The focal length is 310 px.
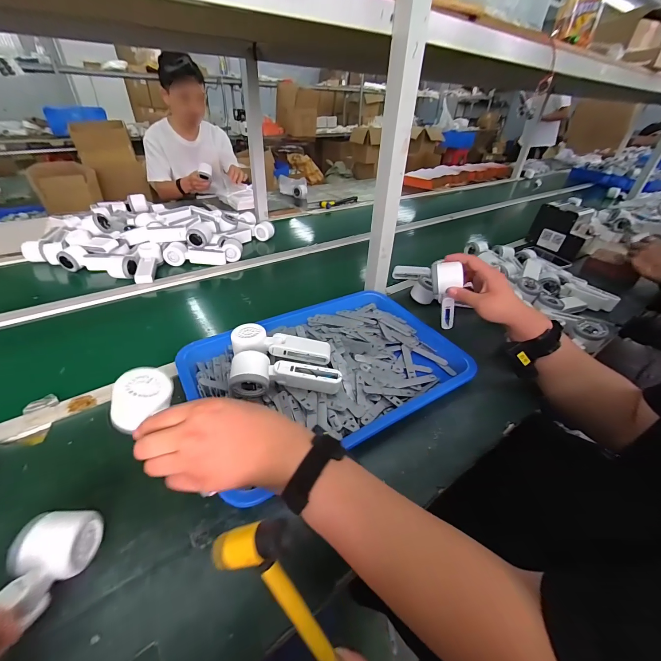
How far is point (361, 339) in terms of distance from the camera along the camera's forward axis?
61.8 centimetres

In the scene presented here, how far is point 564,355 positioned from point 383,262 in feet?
1.33

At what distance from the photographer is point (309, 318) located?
26.25 inches

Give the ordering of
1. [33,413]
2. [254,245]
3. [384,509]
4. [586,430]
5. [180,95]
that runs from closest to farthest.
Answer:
[384,509], [33,413], [586,430], [254,245], [180,95]

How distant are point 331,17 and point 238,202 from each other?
38.60 inches

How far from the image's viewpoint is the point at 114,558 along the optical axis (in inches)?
13.42

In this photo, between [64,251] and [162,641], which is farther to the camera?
[64,251]

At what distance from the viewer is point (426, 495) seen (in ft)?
1.34

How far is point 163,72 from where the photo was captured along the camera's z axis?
4.320 feet

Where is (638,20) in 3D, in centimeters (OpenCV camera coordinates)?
(147.2, -148.3, 145.7)

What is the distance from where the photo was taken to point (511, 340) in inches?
21.88

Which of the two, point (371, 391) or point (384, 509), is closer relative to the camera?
point (384, 509)

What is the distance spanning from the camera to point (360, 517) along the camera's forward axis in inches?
10.59

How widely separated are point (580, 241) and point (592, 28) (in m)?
0.60

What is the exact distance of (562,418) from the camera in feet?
1.92

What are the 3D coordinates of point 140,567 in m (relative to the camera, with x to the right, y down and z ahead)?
(-0.210, 0.262, 0.337)

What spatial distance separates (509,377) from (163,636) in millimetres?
631

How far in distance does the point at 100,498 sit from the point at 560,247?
1.44m

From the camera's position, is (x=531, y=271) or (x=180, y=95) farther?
(x=180, y=95)

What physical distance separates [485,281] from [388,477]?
1.200 ft

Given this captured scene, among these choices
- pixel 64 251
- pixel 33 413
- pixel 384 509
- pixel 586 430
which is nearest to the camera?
pixel 384 509

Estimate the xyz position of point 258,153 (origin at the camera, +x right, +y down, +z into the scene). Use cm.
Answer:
(-26.1, -64.5, 111.1)

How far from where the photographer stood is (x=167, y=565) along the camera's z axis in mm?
340
